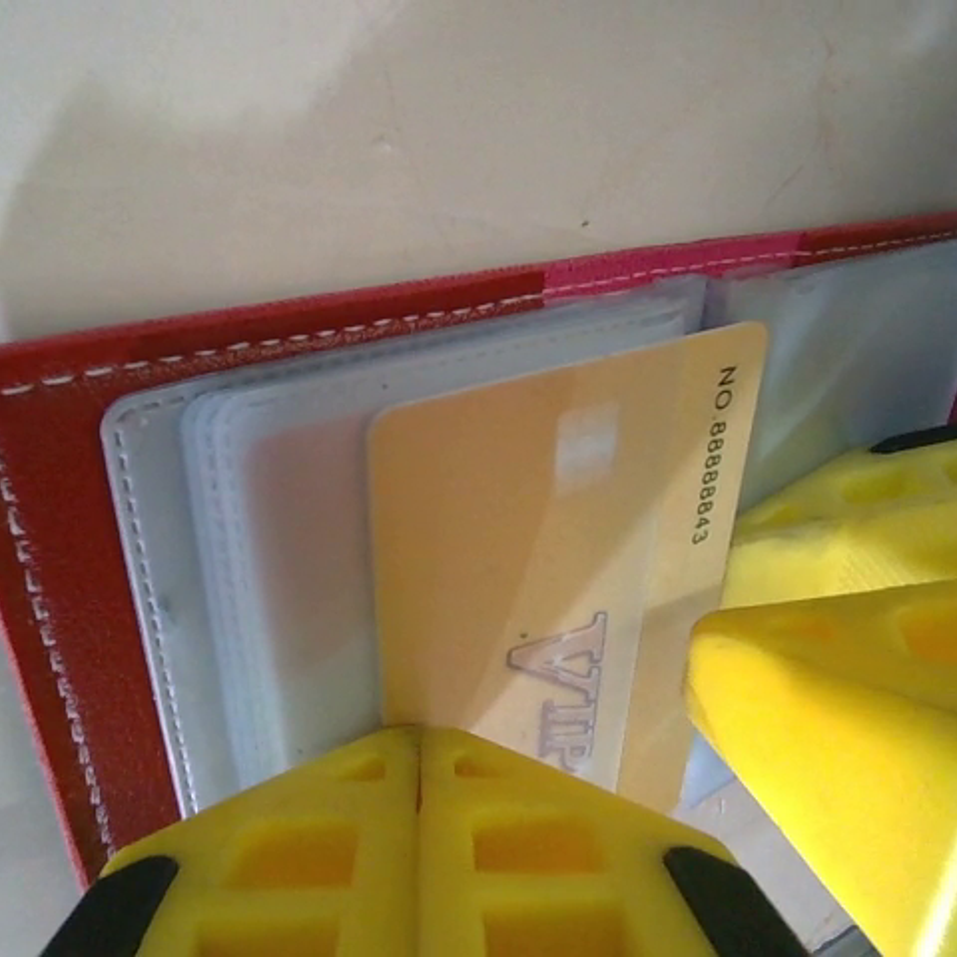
Work out how much the end effector should move sideways and vertically to point at the holder at [30, 561].
Approximately 1.3 inches to the left and 1.4 inches up.
Tell me the distance from the viewpoint to the holder at [30, 561].
The depth is 2.7 inches.
